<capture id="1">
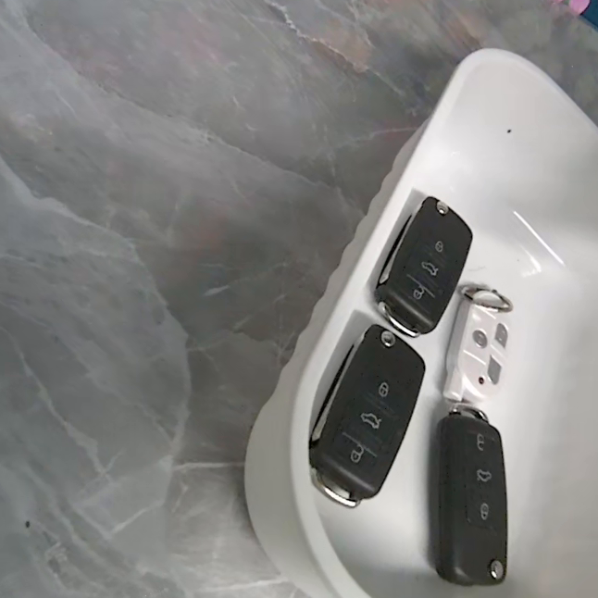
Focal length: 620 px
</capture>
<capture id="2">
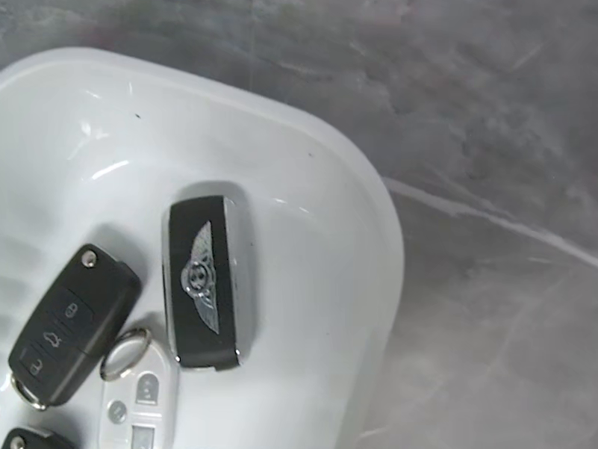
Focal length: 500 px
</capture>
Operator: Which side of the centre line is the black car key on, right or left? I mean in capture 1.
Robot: Right.
